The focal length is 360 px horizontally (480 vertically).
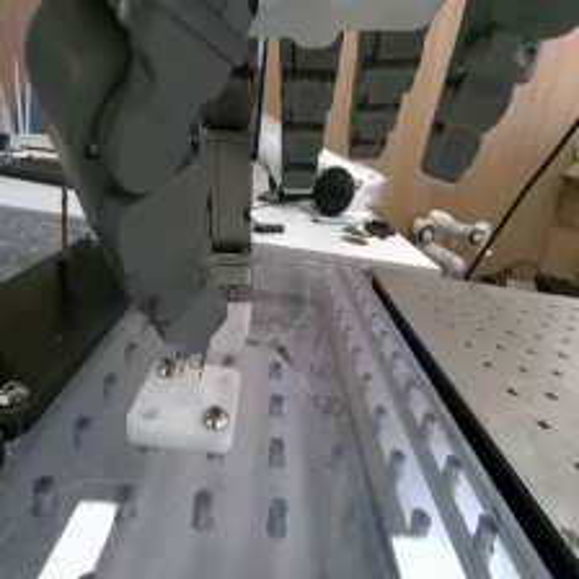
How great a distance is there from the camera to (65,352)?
153 mm

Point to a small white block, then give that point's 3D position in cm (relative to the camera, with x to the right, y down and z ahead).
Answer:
[182, 427], at (-4.0, 3.8, 12.9)

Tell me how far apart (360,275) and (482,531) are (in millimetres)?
226

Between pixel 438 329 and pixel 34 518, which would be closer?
pixel 34 518

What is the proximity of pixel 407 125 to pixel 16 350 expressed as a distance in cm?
252.1

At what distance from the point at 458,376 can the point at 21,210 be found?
0.700 m

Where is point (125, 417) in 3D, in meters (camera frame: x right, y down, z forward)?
(-0.066, 0.038, 0.138)

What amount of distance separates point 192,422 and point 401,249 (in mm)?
681

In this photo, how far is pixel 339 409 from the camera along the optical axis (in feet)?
0.541

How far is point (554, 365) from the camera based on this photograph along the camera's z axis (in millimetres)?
241

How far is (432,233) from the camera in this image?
7.974 ft

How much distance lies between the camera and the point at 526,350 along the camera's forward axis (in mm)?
255

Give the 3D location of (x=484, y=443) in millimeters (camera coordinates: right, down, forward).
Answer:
(91, 56, 167)

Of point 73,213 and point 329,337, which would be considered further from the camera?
point 73,213

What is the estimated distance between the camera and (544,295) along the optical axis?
1.248 feet

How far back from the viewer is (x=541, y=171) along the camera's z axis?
0.343 m

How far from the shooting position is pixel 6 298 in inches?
7.17

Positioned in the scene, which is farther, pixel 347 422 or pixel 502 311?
pixel 502 311
